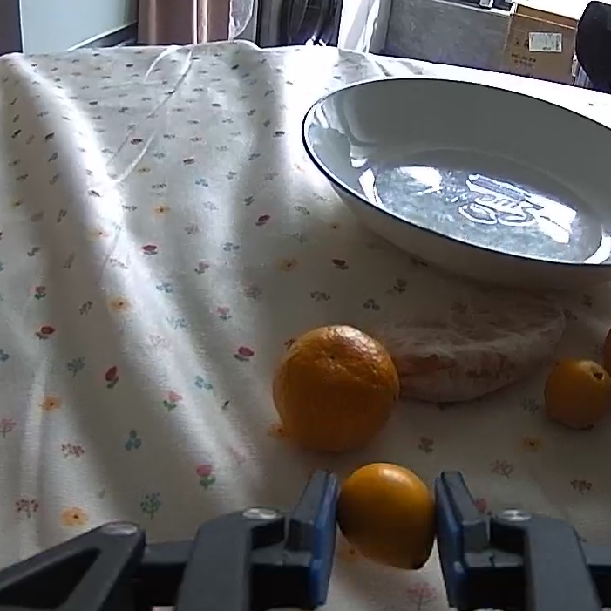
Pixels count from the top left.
Input: Please compute the straight-line distance between the white bowl at pixel (496,185) and the small orange fruit at pixel (336,382). (in centimeters) Leave out the unit.
Output: 20.5
Input: Ignore everything else; how wide is the small orange fruit at pixel (336,382)? (in centimeters) Leave out the unit.
Output: 3.7
Input: How far does the camera sit from the small orange fruit at pixel (336,382)? (in centimeters) Leave out the unit.
Output: 18.9
